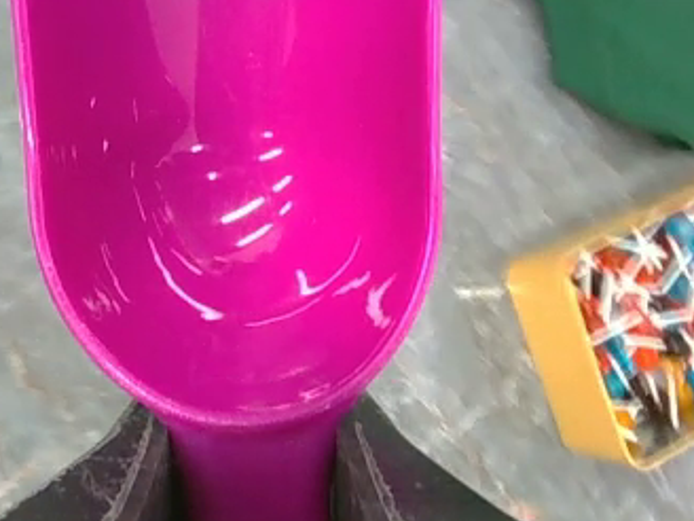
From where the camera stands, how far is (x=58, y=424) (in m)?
0.35

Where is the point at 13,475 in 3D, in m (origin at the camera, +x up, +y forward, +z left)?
(-0.094, 0.346, 0.145)

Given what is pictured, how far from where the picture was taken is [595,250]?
1.482 feet

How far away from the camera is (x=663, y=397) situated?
18.42 inches

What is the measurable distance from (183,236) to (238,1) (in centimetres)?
3.6

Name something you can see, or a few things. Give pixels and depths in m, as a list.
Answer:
- empty magenta scoop (227, 87): 0.128 m

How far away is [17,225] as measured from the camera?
1.157ft

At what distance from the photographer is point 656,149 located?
500 mm

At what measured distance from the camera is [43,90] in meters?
0.11

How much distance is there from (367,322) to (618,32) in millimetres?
402

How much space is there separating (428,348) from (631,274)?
0.12 meters

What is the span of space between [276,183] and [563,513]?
0.39 m

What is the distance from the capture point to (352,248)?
0.396 feet

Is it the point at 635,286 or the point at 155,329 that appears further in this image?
the point at 635,286

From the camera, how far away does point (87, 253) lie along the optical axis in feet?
0.36

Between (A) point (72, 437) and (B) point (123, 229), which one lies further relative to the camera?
(A) point (72, 437)

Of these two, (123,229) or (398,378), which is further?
(398,378)

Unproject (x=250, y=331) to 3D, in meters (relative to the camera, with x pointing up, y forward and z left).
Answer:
(-0.010, 0.115, 0.014)
